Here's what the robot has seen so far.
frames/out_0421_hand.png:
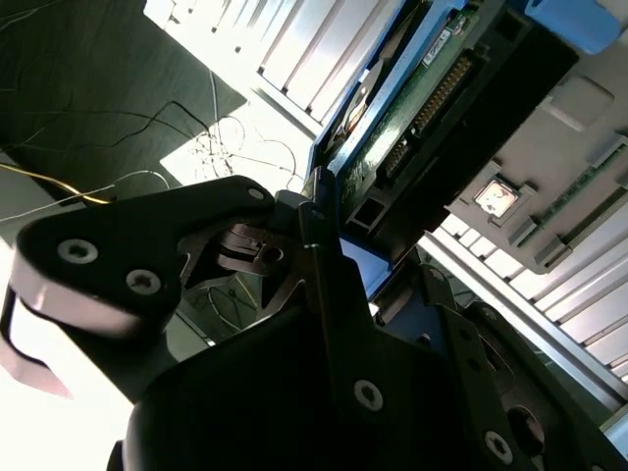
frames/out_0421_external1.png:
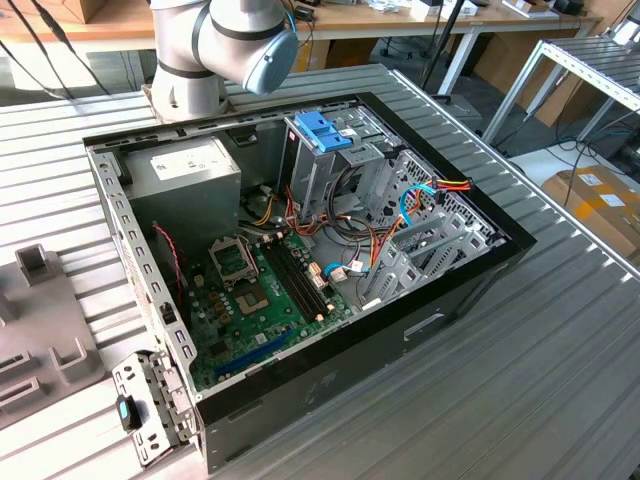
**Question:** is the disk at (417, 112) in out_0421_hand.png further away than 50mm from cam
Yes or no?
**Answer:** yes

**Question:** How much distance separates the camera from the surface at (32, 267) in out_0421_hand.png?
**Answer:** The surface at (32, 267) in out_0421_hand.png sits about 63mm away.

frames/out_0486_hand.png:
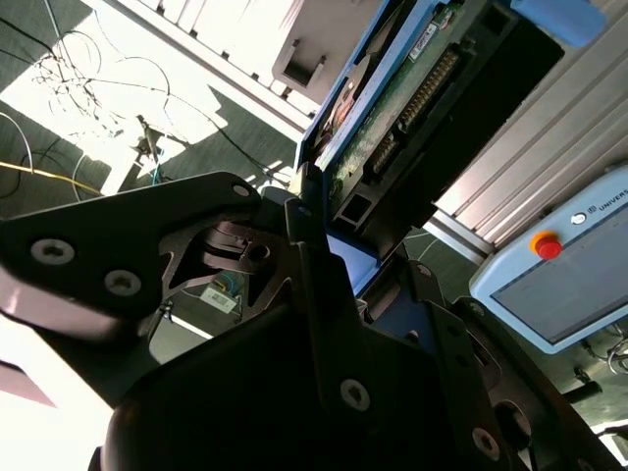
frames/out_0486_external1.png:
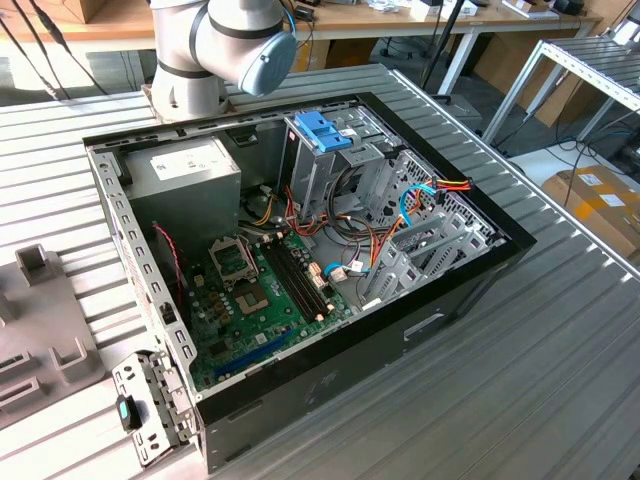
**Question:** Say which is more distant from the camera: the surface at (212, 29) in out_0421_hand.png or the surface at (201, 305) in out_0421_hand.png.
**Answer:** The surface at (201, 305) in out_0421_hand.png, it's more distant.

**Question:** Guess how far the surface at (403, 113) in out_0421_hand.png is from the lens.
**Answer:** Roughly 122mm.

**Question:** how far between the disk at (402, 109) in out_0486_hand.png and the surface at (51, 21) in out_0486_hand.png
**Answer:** Straight line: 1509mm.

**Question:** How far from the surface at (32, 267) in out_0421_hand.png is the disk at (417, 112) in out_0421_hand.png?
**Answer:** It's about 99mm.

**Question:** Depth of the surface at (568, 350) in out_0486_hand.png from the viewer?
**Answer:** Roughly 1856mm from the viewpoint.

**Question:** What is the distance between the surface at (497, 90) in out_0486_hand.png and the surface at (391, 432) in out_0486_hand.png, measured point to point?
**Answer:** Estimated: 90mm.

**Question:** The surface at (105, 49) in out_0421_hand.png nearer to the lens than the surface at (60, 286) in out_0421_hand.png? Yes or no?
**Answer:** no

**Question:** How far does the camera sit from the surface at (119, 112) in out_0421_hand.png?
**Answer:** Maybe 1603mm.

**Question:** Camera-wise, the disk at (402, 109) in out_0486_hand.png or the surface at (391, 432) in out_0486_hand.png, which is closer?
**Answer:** Pretty sure it's the surface at (391, 432) in out_0486_hand.png.

